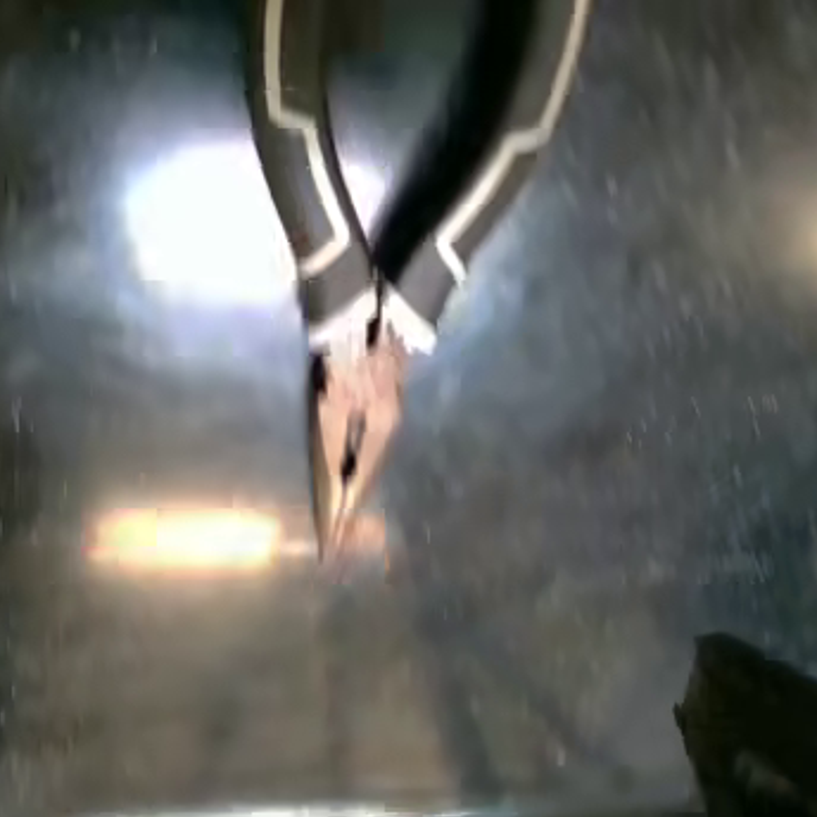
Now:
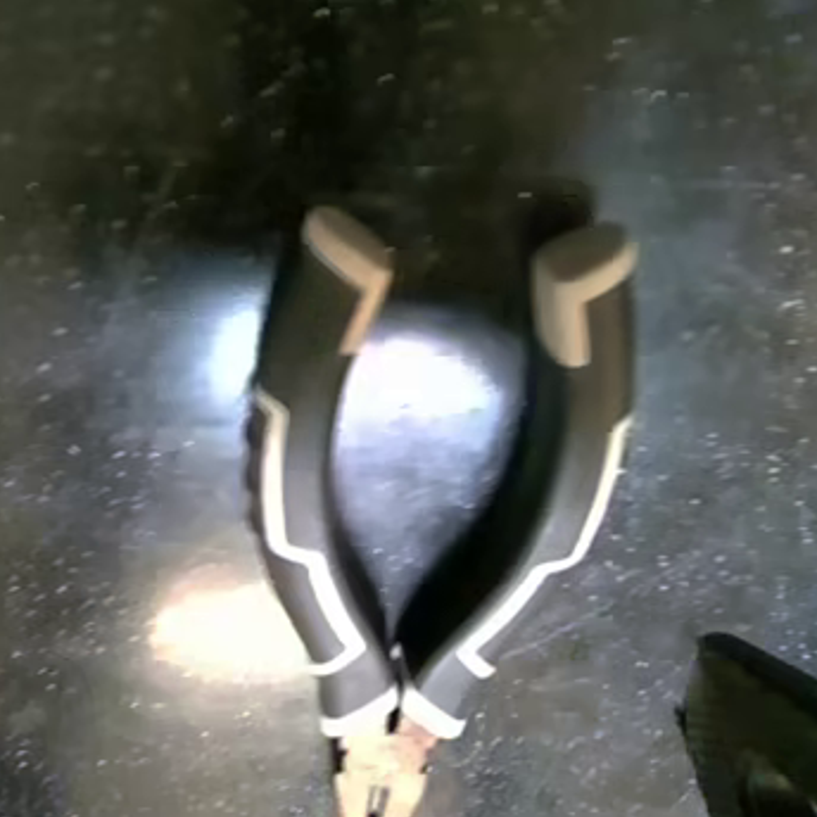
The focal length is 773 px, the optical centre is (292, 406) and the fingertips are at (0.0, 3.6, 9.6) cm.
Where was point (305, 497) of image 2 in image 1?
[301, 59]
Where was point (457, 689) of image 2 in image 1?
[433, 289]
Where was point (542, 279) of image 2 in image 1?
out of view
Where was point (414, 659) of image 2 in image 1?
[392, 268]
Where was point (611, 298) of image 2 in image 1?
out of view
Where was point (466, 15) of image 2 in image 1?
out of view
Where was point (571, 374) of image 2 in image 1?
out of view
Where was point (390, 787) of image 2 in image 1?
[367, 418]
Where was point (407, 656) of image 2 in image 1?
[384, 272]
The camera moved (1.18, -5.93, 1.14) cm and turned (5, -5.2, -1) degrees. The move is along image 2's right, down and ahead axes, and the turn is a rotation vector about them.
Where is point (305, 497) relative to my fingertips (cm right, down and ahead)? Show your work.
Same point in image 1: (301, 59)
Lens distortion: small
Without the rotation = (301, 59) rotated by (-5, 5.2, 1) degrees = (375, 136)
Disparity in y = 136 − 497 = -361 px
Pixels from centre = 136 − 406 = -270 px
Depth = (focal length × move down − pixels from centre × move ahead) ÷ disparity = (773 × (-5.93) − (-270) × 1.14) ÷ (-361) = (-4583.89 − (-307.8)) ÷ (-361) = -4276.09 ÷ (-361) = 11.8 cm
Right of the camera = (x − centre x) × depth ÷ focal length = (305 − 292) × 11.8 ÷ 773 = 0.2 cm
Down from the camera = (y − centre y) × depth ÷ focal length = (497 − 406) × 11.8 ÷ 773 = 1.4 cm
From the fingertips = (right, down, depth) − fingertips = (0.2, 1.4, 11.8) − (0.0, 3.6, 9.6) = (0.2, -2.2, 2.2) cm
If I closed now, would that point be between the fingertips? no
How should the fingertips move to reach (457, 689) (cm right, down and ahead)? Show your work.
Same point in image 1: (433, 289)
Lens distortion: small
Without the rotation = (433, 289) rotated by (-5, 5.2, 1) degrees = (507, 359)
Disparity in y = 359 − 689 = -330 px
Pixels from centre = 359 − 406 = -47 px
Depth = (focal length × move down − pixels from centre × move ahead) ÷ disparity = (773 × (-5.93) − (-47) × 1.14) ÷ (-330) = (-4583.89 − (-53.58)) ÷ (-330) = -4530.31 ÷ (-330) = 13.7 cm
Right of the camera = (x − centre x) × depth ÷ focal length = (457 − 292) × 13.7 ÷ 773 = 2.9 cm
Down from the camera = (y − centre y) × depth ÷ focal length = (689 − 406) × 13.7 ÷ 773 = 5.0 cm
From the fingertips = (right, down, depth) − fingertips = (2.9, 5.0, 13.7) − (0.0, 3.6, 9.6) = (2.9, 1.4, 4.1) cm
If I closed now, would that point be between the fingertips? no
